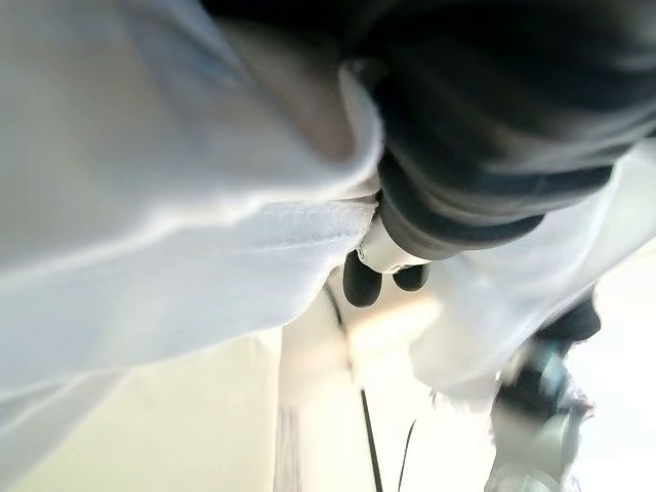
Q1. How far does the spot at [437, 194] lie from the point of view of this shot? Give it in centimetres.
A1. 6.8

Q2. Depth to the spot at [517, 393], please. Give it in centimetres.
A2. 27.3

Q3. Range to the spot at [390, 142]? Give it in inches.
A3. 2.5

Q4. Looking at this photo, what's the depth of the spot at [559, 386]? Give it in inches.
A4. 10.2

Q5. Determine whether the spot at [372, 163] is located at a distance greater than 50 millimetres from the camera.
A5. Yes.

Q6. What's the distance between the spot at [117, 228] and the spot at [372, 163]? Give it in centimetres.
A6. 5.1

